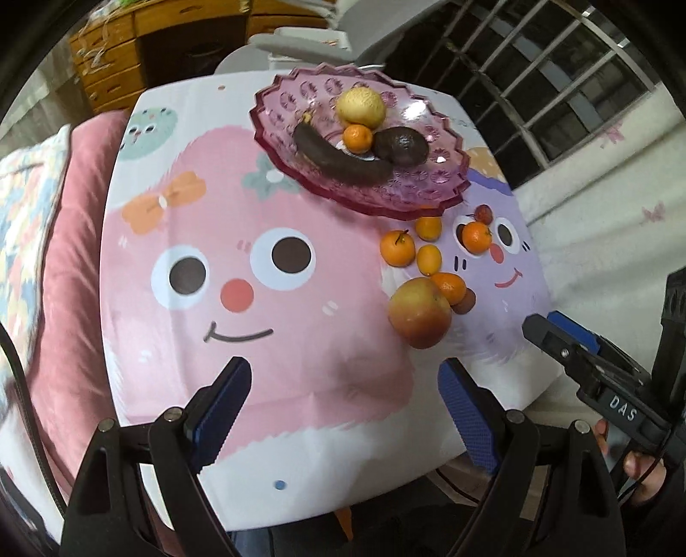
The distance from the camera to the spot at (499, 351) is 31.8 cm.
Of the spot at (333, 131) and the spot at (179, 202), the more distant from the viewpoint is the spot at (333, 131).
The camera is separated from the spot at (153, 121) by 25.7 cm.
